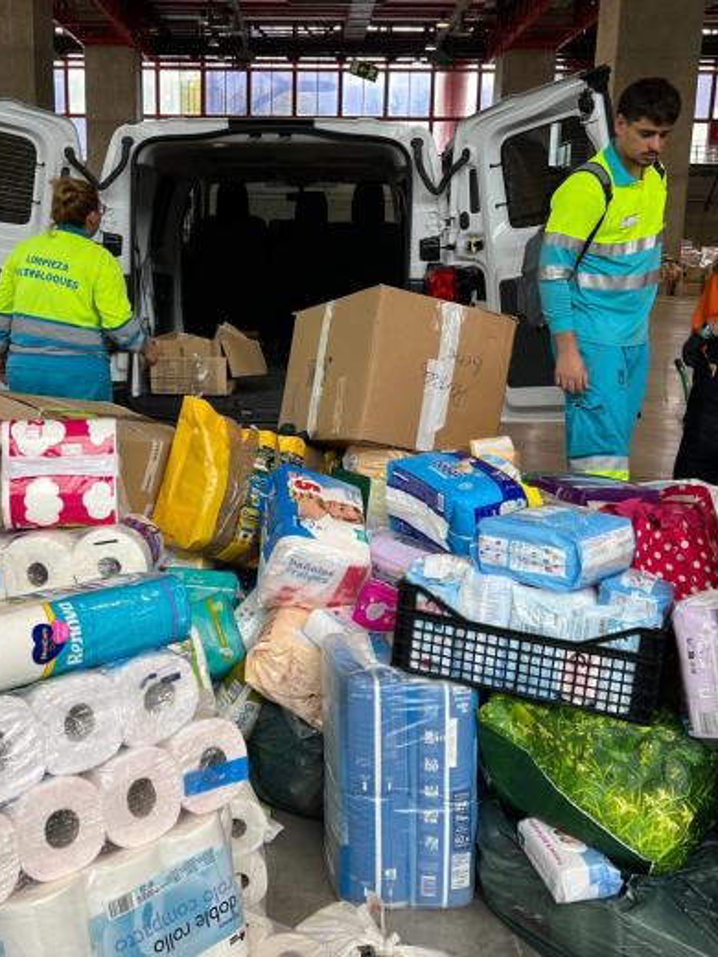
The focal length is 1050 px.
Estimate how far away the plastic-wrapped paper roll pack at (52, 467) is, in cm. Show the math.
Opposite edges: (0, 473), (119, 473)
Physical size ≈ 26.3 cm
Apparent size = 119 - 0 = 119 px
Distance from the camera = focal length * physical size / apparent size = 1050 * 26.3 / 119 = 232.1 cm
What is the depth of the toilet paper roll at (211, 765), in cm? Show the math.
Opposite edges: (194, 720), (222, 807)
Physical size ≈ 14.9 cm
Apparent size = sqrt((222 - 194)^2 + (807 - 720)^2) = 91 px
Distance from the camera = focal length * physical size / apparent size = 1050 * 14.9 / 91 = 171.9 cm
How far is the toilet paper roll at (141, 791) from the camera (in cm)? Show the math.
Opposite edges: (127, 749), (154, 840)
Physical size ≈ 14.6 cm
Apparent size = sqrt((154 - 127)^2 + (840 - 749)^2) = 95 px
Distance from the camera = focal length * physical size / apparent size = 1050 * 14.6 / 95 = 161.4 cm
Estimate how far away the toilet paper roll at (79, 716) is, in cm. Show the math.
Opposite edges: (64, 675), (93, 769)
Physical size ≈ 14.7 cm
Apparent size = sqrt((93 - 64)^2 + (769 - 675)^2) = 98 px
Distance from the camera = focal length * physical size / apparent size = 1050 * 14.7 / 98 = 157.5 cm
